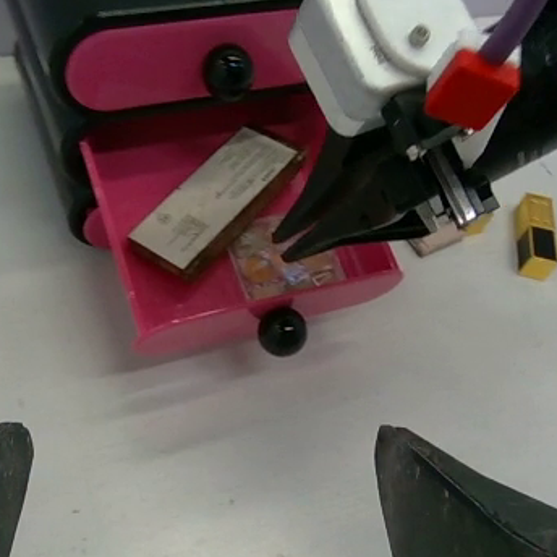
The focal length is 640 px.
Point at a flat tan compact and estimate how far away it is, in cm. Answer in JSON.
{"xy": [214, 199], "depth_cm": 41.0}
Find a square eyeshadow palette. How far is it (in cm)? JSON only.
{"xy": [303, 276], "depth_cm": 41.1}
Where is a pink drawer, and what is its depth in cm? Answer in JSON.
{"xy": [187, 323], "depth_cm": 36.3}
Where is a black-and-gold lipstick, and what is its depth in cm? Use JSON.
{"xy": [536, 235], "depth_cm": 51.2}
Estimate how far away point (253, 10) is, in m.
0.350
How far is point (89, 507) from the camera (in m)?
0.383
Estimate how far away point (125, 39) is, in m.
0.339
